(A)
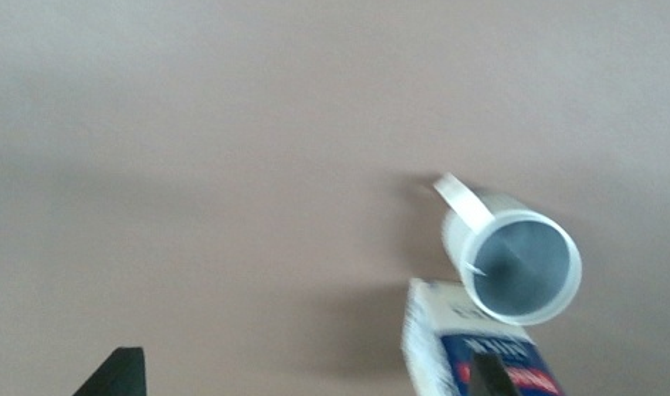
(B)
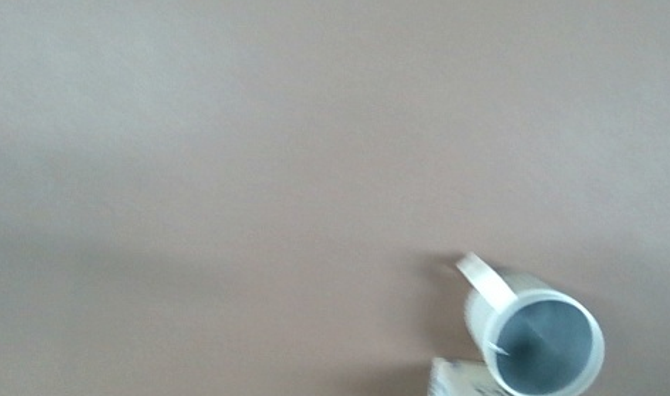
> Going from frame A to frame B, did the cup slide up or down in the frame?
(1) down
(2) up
(1)
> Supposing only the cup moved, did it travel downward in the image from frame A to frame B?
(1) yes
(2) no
(1)
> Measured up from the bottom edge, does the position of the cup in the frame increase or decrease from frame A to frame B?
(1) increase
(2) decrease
(2)
